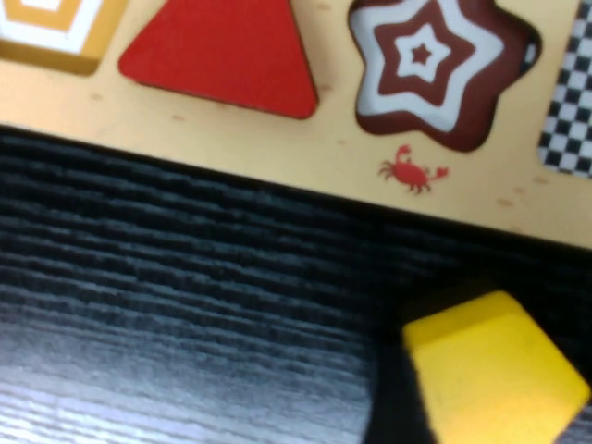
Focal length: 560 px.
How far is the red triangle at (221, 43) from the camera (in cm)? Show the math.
Physical span: about 2.9 cm
Endpoints: (144, 27), (306, 62)
Span in the image = sqrt((306 - 144)^2 + (62 - 27)^2) = 166 px
Distance from the camera = focal length * physical span / span in the image = 560 * 2.9 / 166 = 9.8 cm
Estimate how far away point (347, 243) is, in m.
0.115
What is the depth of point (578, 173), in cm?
10.6
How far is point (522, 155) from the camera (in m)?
0.104
